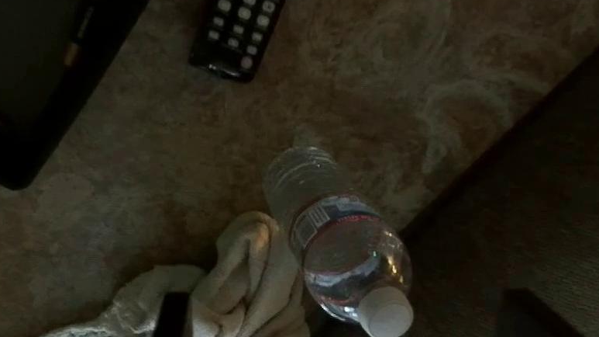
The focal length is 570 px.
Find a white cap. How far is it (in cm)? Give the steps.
Pixel: (383, 310)
Edge pixels: (371, 291), (398, 336)
Span in pixels = √((398 - 371)² + (336 - 291)²) = 52 px
Real span ≈ 2.9 cm
Distance = focal length · real span / span in pixels = 570 · 2.9 / 52 = 31.8 cm
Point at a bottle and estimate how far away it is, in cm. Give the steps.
Pixel: (349, 249)
Edge pixels: (304, 275), (377, 213)
Span in pixels = √((377 - 304)² + (275 - 213)²) = 96 px
Real span ≈ 5.8 cm
Distance = focal length · real span / span in pixels = 570 · 5.8 / 96 = 34.4 cm
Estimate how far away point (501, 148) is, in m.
0.476
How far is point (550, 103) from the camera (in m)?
0.462
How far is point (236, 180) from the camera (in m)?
0.460
